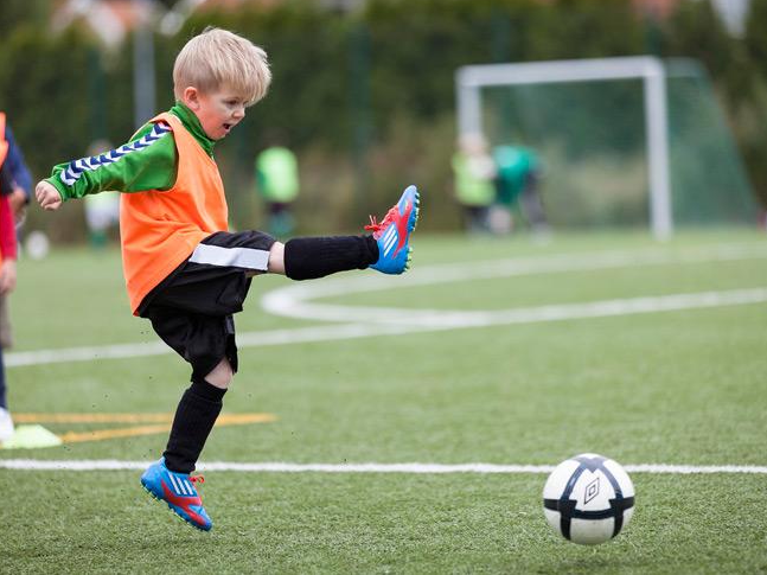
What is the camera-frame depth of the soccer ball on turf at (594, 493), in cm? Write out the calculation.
Opposite edges: (541, 496), (635, 496)
Physical span across the view ≈ 28.9 cm
Apparent span = 635 - 541 = 94 px
Focal length ≈ 2780 px
Distance from the camera = focal length × physical span / apparent span = 2780 × 28.9 / 94 = 854.7 cm
